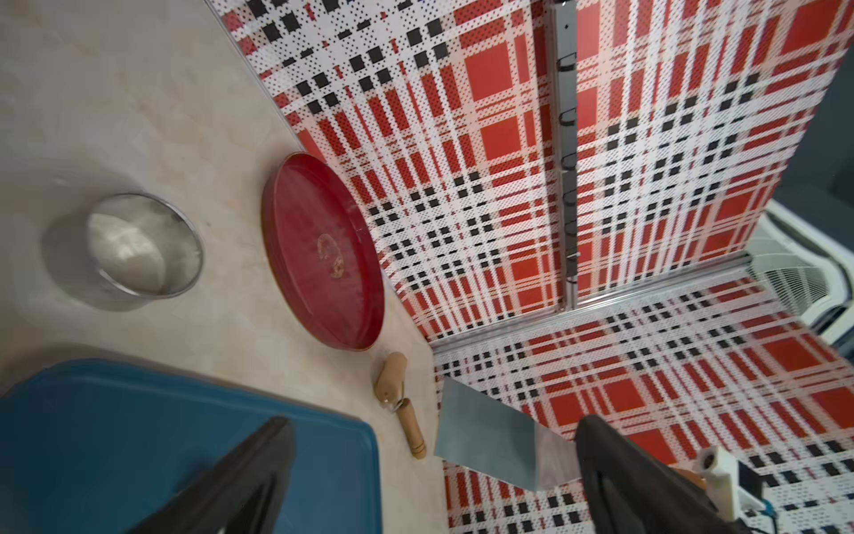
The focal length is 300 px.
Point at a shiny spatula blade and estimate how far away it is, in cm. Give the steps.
Location: (490, 438)
Endpoints: (491, 475), (519, 411)
Apparent size = √((519 − 491)² + (475 − 411)²) = 70 px
Actual size ≈ 7.0 cm
Distance from the camera = focal length × actual size ÷ apparent size = 300 × 7.0 ÷ 70 = 30.0 cm
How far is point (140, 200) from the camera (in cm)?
19.9
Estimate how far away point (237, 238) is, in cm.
31.2
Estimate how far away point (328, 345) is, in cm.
40.7
